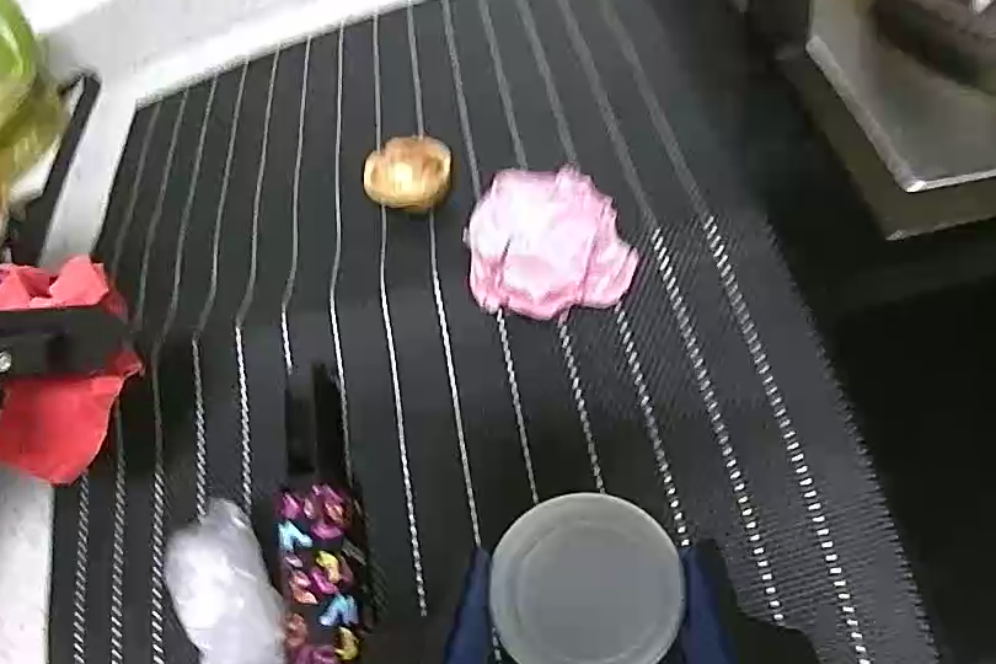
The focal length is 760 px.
Operator: What is the depth value of the pink scrap @ column 550, row 251, in cm? A rough figure will do.
Robot: It's about 23 centimeters away.
Operator: What is the depth value of the small brown shell @ column 406, row 173, in cm? A rough figure will do.
Robot: It's about 29 centimeters away.
Operator: Do you know how wide the pink scrap @ column 550, row 251 is, in cm? A rough figure will do.
Robot: About 5 centimeters, judging by the image.
